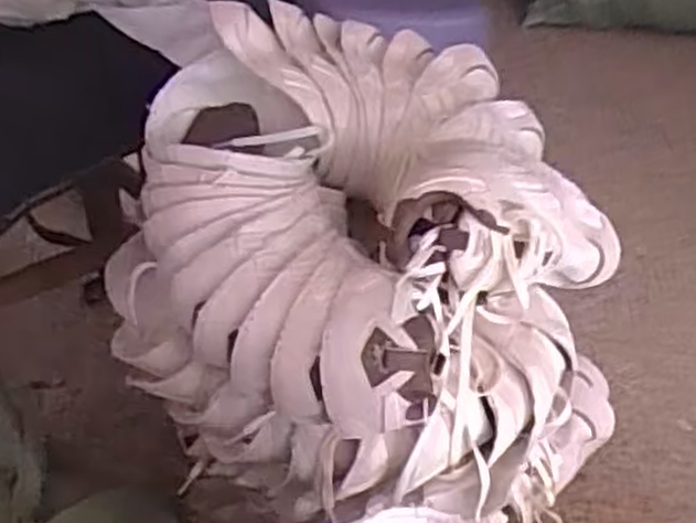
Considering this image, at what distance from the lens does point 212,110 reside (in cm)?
82.6

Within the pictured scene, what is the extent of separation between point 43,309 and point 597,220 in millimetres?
869

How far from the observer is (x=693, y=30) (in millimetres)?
1924

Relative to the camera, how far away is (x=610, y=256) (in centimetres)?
70.3

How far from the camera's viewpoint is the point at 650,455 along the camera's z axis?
1122 mm

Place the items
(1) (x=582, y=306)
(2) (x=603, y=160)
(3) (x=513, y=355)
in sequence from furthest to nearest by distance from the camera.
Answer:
(2) (x=603, y=160)
(1) (x=582, y=306)
(3) (x=513, y=355)

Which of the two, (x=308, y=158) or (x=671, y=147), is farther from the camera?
(x=671, y=147)

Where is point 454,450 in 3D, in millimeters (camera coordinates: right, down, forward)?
(88, 155, 692)

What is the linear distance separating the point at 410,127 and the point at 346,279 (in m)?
0.18

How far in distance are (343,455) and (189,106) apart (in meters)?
0.35

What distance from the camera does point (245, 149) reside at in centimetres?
74.0

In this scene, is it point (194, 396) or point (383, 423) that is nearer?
point (383, 423)

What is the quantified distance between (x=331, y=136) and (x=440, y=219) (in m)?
0.14

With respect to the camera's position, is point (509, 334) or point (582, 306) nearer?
point (509, 334)

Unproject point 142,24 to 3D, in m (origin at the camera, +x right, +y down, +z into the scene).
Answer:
(-0.364, -0.424, 1.617)

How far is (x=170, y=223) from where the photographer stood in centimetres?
69.8

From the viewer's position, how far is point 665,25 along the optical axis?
1.91m

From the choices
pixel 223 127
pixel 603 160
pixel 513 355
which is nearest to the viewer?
pixel 513 355

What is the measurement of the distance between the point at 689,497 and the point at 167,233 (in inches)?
30.90

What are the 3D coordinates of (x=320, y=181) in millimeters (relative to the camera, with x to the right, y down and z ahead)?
(-23, -72, 789)

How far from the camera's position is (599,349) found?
4.152 feet

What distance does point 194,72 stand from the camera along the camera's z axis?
33.97 inches

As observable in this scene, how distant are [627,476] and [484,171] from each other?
63.1 centimetres
